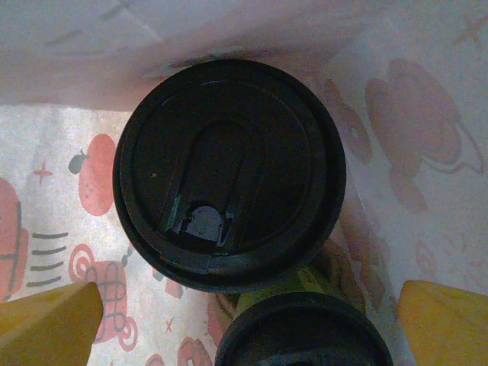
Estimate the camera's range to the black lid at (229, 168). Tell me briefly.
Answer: Approximately 10.0 cm.
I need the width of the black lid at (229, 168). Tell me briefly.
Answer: Maybe 8.0 cm.
